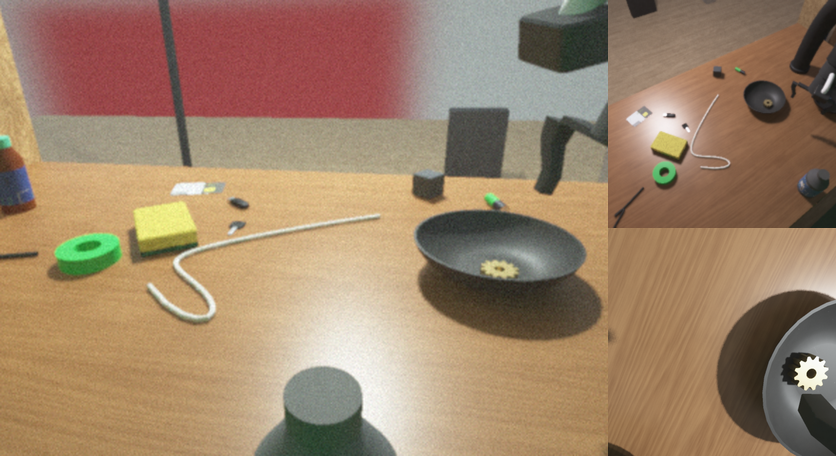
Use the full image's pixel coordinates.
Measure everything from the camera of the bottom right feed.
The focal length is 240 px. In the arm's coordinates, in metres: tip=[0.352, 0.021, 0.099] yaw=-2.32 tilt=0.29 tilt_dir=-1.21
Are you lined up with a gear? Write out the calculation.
Gear: pixel (811, 374)
Spot straight below the gripper: (681, 348)
Error right in the picture ≈ 0.135 m
Error up in the picture ≈ -0.029 m
Picture right, in the arm's axes = (cos(yaw), sin(yaw)) = (cos(-2.32), sin(-2.32)) = (-0.681, -0.732)
Picture up, in the arm's axes = (-sin(yaw), cos(yaw)) = (0.732, -0.681)
Move = error right × picture right + error up × picture up = 0.135 × (-0.681, -0.732) + (-0.029) × (0.732, -0.681) = (-0.113, -0.079) m
New position = tip + move = (0.352, 0.021) + (-0.113, -0.079) = (0.239, -0.058) m
Length of the move = √((-0.113)² + (-0.079)²) = 0.138 m
Lined up (within 0.02 m)? 0.138 ≥ 0.02, so no
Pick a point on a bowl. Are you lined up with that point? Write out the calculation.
Bowl: pixel (786, 393)
Spot straight below the gripper: (681, 348)
Error right in the picture ≈ 0.113 m
Error up in the picture ≈ -0.052 m
Picture right, in the arm's axes = (cos(yaw), sin(yaw)) = (cos(-2.32), sin(-2.32)) = (-0.681, -0.732)
Picture up, in the arm's axes = (-sin(yaw), cos(yaw)) = (0.732, -0.681)
Move = error right × picture right + error up × picture up = 0.113 × (-0.681, -0.732) + (-0.052) × (0.732, -0.681) = (-0.115, -0.047) m
New position = tip + move = (0.352, 0.021) + (-0.115, -0.047) = (0.237, -0.026) m
Length of the move = √((-0.115)² + (-0.047)²) = 0.124 m
Lined up (within 0.02 m)? 0.124 ≥ 0.02, so no
